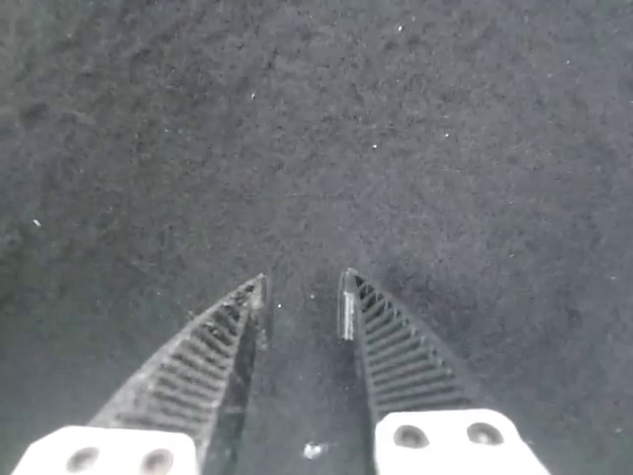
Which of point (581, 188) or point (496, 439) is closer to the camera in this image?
point (496, 439)

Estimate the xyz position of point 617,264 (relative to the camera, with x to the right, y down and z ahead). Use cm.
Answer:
(10.5, 1.2, 15.4)

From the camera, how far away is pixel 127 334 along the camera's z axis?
14.6 cm

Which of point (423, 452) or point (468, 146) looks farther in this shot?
point (468, 146)

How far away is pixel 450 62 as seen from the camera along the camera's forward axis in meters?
0.151

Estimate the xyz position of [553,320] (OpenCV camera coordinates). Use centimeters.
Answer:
(8.2, 3.0, 15.2)

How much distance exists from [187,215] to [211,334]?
5.8 centimetres

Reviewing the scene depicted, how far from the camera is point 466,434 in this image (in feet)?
0.251

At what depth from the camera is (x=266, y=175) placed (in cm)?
14.8

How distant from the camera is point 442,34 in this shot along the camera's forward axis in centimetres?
15.0

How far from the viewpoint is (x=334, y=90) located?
0.149 meters

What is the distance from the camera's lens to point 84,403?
14.5cm

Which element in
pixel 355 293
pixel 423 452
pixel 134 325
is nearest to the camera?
pixel 423 452

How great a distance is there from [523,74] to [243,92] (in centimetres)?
9.4

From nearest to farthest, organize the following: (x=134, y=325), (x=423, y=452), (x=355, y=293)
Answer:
(x=423, y=452), (x=355, y=293), (x=134, y=325)

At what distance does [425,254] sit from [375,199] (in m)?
0.025

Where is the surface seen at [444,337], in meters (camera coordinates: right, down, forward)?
(0.045, 0.036, 0.151)

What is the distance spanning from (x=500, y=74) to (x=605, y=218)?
60 mm

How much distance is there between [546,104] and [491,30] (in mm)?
31

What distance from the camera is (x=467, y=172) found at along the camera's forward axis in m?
0.151

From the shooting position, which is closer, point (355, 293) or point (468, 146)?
point (355, 293)

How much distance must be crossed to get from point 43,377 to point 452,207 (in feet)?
0.474

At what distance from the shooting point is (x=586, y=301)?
6.02 inches
